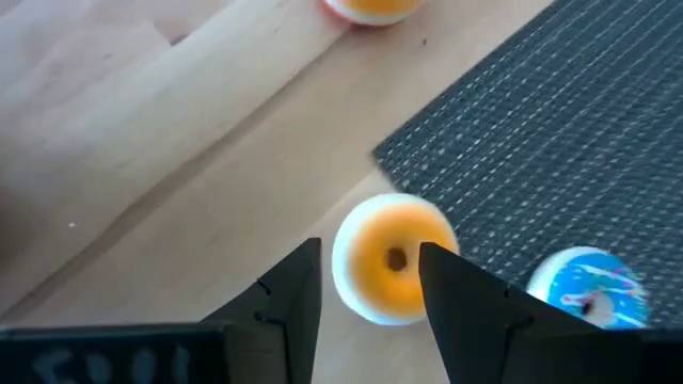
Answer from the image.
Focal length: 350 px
<question>5.5 centimetres — is the point at (379, 204) closer than that to the camera?</question>
<answer>no</answer>
<question>Does the point at (376, 175) lie beyond 8 centimetres of the camera?</question>
<answer>yes</answer>
<question>I'd like the distance from the camera to the small orange donut at (394, 266).</question>
<answer>13 centimetres</answer>
<question>Tell me the distance from the camera to the point at (217, 116).</question>
<answer>14 centimetres</answer>
